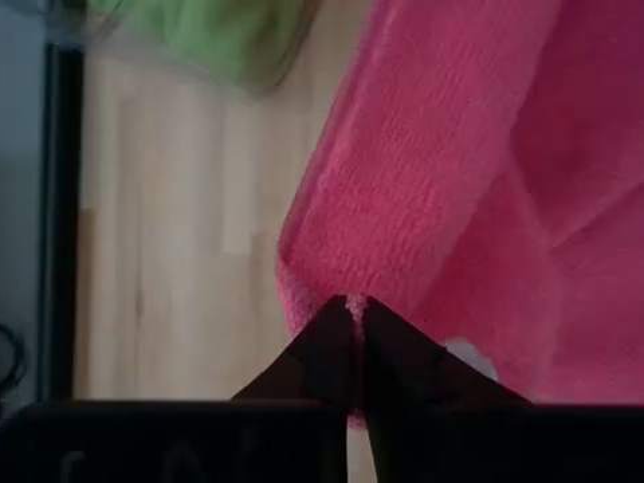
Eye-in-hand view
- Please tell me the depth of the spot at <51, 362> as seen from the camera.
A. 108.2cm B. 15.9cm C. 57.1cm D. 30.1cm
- D
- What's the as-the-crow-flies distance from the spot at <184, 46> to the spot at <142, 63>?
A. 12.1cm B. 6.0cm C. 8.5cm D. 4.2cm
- C
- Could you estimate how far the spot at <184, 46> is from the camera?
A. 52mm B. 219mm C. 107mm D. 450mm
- B
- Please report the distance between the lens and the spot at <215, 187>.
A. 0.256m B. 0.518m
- A
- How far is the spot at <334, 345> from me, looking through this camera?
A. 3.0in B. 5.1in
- A
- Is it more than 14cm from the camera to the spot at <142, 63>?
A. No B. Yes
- B
